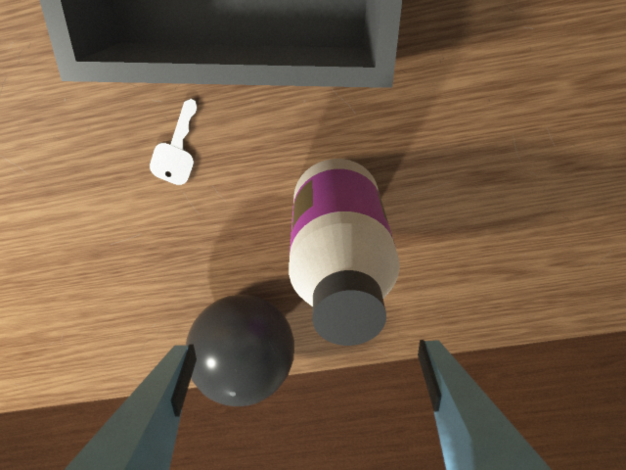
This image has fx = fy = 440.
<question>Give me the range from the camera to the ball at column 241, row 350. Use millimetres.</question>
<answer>Roughly 252 mm</answer>
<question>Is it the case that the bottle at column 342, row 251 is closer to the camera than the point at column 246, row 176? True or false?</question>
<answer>True</answer>
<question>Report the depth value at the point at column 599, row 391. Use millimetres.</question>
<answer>Roughly 1394 mm</answer>
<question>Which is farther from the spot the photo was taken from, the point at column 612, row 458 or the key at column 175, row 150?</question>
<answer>The point at column 612, row 458</answer>
